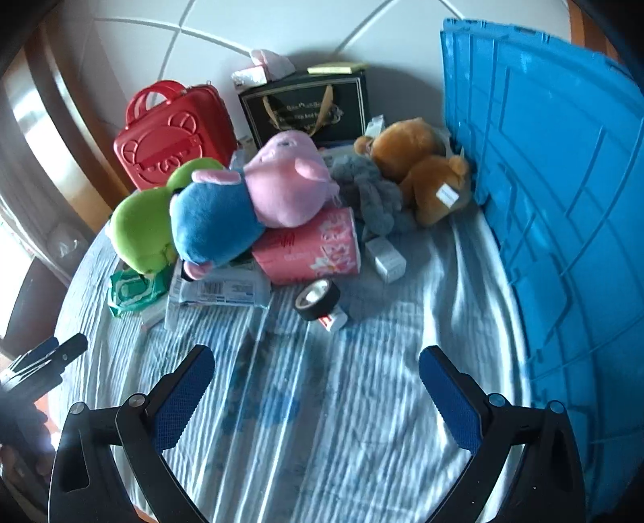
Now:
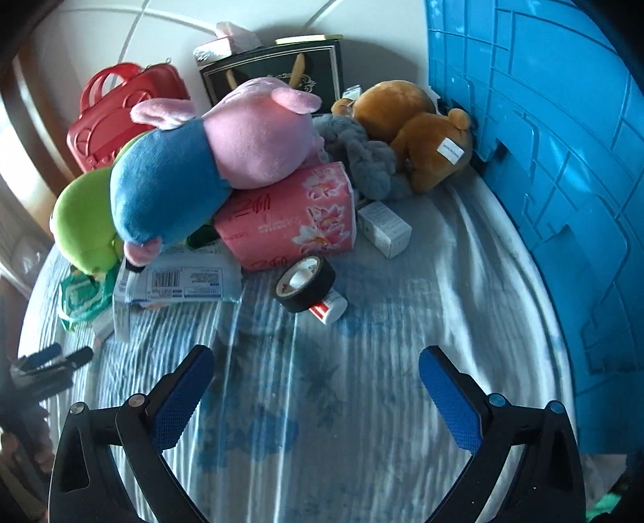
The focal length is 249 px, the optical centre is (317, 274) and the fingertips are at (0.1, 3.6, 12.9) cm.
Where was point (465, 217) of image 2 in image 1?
[459, 252]
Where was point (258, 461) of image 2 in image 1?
[266, 428]
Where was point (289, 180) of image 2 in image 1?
[309, 223]
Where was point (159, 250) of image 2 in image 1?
[211, 270]
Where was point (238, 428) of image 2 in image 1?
[256, 402]
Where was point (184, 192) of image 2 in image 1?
[231, 231]
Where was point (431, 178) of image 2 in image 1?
[431, 216]
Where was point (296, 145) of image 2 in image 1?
[313, 203]
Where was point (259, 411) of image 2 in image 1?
[273, 390]
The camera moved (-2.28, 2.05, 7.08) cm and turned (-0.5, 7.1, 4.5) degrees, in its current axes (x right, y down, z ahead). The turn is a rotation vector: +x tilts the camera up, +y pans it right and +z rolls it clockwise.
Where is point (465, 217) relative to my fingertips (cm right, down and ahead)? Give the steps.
Same point in image 1: (459, 252)
Lens distortion: too large to triangulate
Depth by eye ≈ 25.3 cm
Right of the camera ≈ 17.8 cm
Down from the camera ≈ -6.9 cm
Offset = (right, down, depth) - fingertips = (17.8, -6.9, 25.3) - (0.1, 3.6, 12.9) = (17.7, -10.5, 12.4) cm
Between the fingers? no
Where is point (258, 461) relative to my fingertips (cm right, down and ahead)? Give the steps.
Same point in image 1: (266, 428)
Lens distortion: too large to triangulate
Depth by eye ≈ 15.9 cm
Right of the camera ≈ -4.9 cm
Down from the camera ≈ 15.5 cm
Offset = (right, down, depth) - fingertips = (-4.9, 15.5, 15.9) - (0.1, 3.6, 12.9) = (-5.0, 11.9, 3.0) cm
Between the fingers? no
